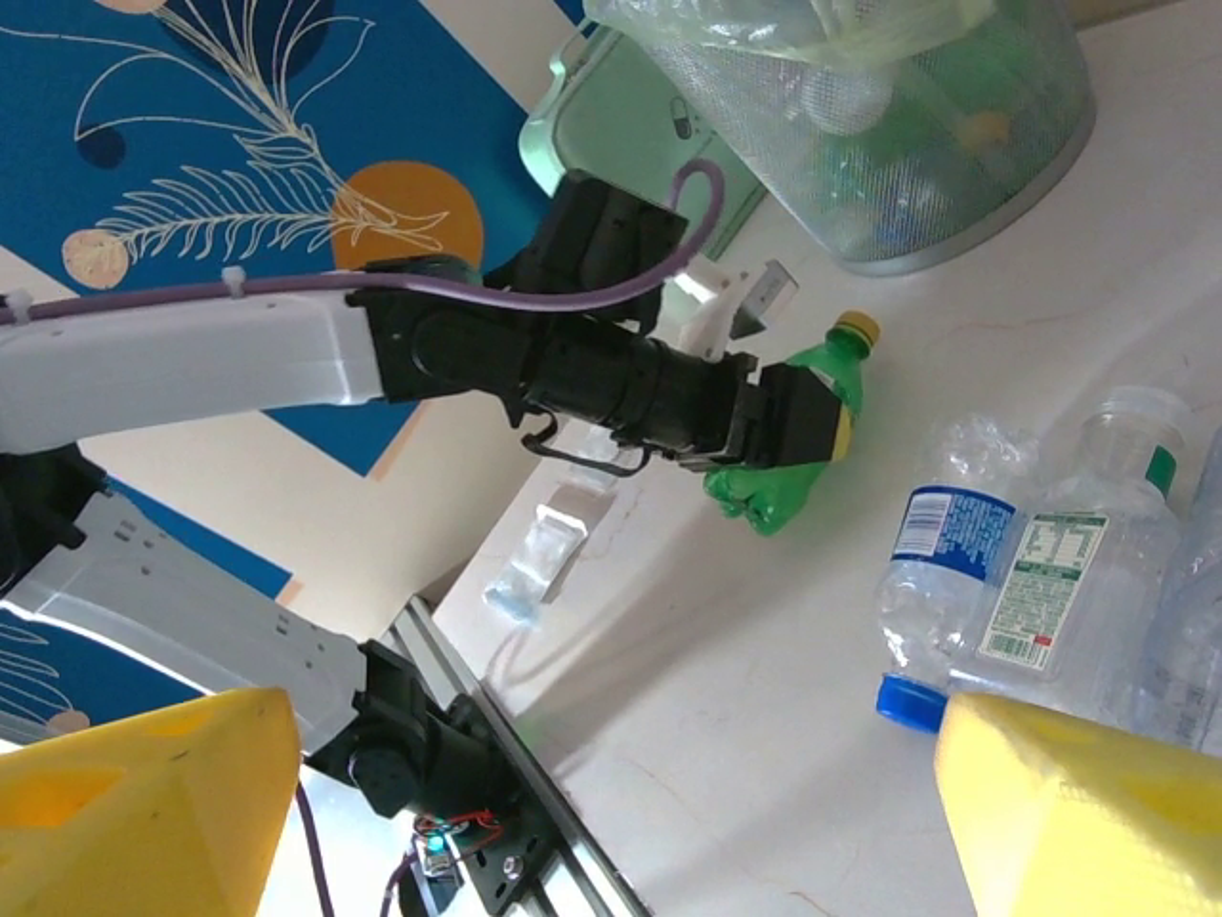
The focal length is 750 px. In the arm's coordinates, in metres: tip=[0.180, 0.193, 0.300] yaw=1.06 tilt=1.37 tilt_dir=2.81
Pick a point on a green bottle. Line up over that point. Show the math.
Green bottle: pixel (779, 488)
Going straight down, the gripper lands: below the picture
Error right in the picture ~ -0.085 m
Error up in the picture ~ 0.295 m
Picture right, in the arm's axes = (cos(yaw), sin(yaw)) = (cos(1.06), sin(1.06)) = (0.489, 0.872)
Picture up, in the arm's axes = (-sin(yaw), cos(yaw)) = (-0.872, 0.489)
Move = error right * picture right + error up * picture up = -0.085 * (0.489, 0.872) + 0.295 * (-0.872, 0.489) = (-0.299, 0.070) m
Goal = tip + move = (0.180, 0.193) + (-0.299, 0.070) = (-0.119, 0.263) m
Length of the move = sqrt((-0.299)**2 + 0.070**2) = 0.307 m
Lined up before the move (within 0.02 m)? 0.307 >= 0.02, so no
